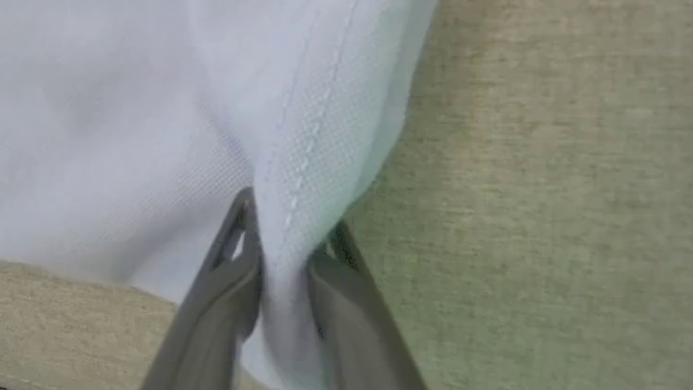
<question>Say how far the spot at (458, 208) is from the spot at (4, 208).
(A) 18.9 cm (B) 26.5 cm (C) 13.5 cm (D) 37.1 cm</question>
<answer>(C)</answer>
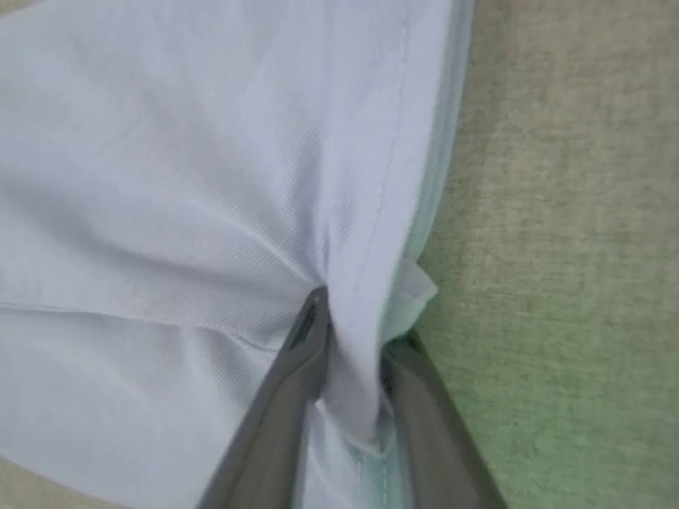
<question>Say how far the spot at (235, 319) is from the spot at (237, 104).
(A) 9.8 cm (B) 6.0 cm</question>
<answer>(B)</answer>
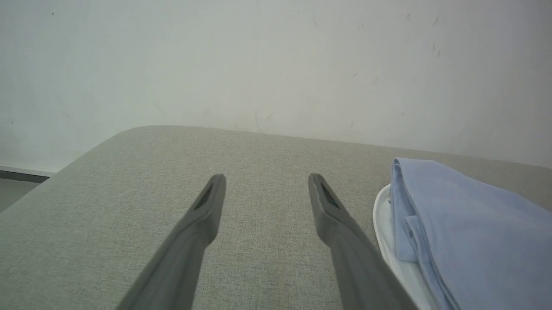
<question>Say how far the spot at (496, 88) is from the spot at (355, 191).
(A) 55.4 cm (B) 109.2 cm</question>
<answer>(A)</answer>
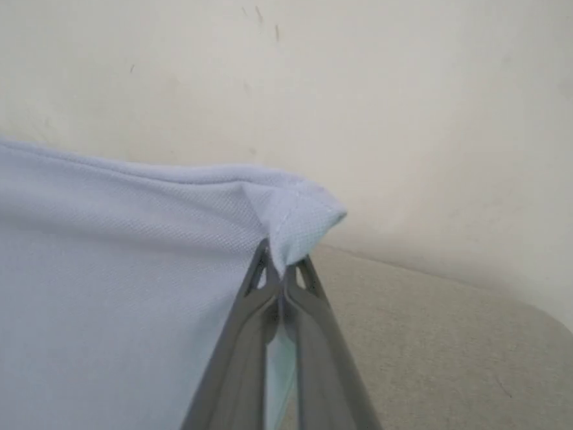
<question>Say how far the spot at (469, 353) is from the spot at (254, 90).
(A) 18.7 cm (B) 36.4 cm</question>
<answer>(B)</answer>
